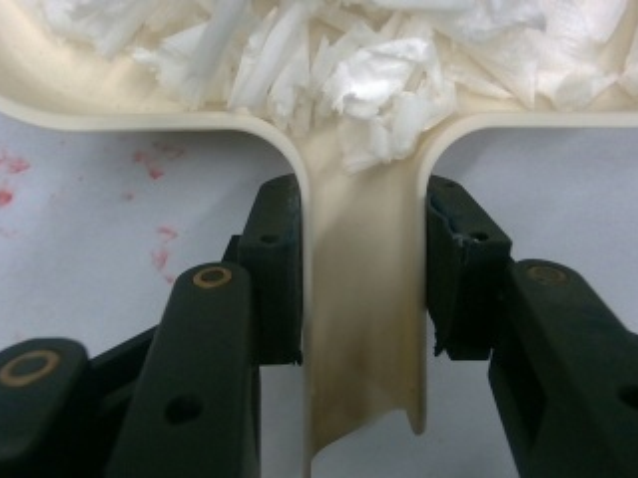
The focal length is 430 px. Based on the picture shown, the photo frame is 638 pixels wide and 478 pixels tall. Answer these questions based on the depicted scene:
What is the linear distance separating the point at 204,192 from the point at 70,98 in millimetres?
35

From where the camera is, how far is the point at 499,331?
7.4 centimetres

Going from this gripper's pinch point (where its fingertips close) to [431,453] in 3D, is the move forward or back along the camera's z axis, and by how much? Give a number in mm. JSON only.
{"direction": "forward", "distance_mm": 19}

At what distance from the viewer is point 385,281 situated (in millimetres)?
99

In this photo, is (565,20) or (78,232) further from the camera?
(78,232)

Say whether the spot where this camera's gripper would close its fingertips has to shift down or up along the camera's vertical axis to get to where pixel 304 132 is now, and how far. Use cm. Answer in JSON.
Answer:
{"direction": "up", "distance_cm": 1.8}

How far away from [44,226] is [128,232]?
0.02m

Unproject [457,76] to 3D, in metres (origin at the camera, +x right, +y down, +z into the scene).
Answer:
(0.030, -0.035, 0.091)

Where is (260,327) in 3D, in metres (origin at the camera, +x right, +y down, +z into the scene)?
(-0.010, 0.015, 0.073)

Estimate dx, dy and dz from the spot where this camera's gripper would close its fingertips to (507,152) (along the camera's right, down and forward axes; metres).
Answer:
(0.040, -0.018, 0.002)

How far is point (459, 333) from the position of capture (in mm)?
78

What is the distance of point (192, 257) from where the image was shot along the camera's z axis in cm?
11.6

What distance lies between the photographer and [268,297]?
73 millimetres

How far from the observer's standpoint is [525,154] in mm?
109

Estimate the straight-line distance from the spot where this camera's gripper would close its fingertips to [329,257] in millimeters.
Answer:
15

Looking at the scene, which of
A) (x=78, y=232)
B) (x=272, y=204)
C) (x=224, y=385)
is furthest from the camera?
(x=78, y=232)

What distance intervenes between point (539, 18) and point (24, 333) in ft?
0.48

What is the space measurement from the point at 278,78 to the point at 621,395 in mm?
79

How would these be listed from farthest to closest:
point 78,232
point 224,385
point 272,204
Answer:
1. point 78,232
2. point 272,204
3. point 224,385

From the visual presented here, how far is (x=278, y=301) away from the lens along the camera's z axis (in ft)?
0.24

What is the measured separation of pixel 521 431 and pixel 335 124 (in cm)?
6.7

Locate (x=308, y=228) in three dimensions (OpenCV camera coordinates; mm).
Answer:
(-2, -2, 89)

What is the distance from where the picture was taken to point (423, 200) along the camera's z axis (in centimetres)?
8.8

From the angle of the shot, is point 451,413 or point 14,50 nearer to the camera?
point 14,50

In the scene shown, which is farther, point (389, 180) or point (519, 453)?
point (389, 180)

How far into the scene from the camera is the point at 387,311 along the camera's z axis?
0.10 meters
